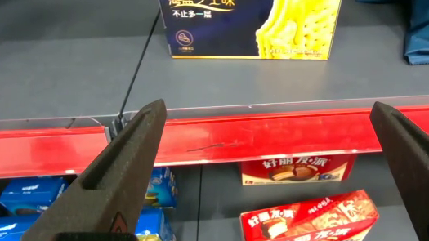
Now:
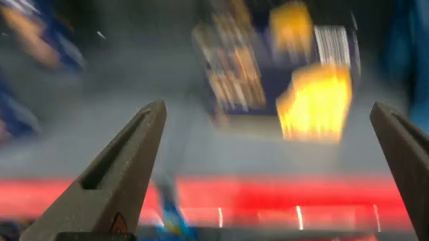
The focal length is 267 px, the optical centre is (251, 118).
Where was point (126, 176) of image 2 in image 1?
on the gripper
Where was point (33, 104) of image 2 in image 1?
out of view
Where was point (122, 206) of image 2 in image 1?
on the gripper
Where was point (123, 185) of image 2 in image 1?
on the gripper
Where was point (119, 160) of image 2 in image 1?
on the gripper
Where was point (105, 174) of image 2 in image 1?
on the gripper
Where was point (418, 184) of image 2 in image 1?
on the gripper
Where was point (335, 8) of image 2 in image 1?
out of view
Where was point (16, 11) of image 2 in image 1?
out of view
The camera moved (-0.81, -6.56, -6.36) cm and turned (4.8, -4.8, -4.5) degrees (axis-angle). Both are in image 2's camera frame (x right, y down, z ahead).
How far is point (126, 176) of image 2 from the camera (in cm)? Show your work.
Match in image 1: it moves with the camera, so can't triangulate
Estimated depth ≈ 8.2 cm
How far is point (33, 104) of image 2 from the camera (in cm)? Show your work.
Match in image 1: out of view, so can't triangulate
Estimated depth ≈ 41.0 cm
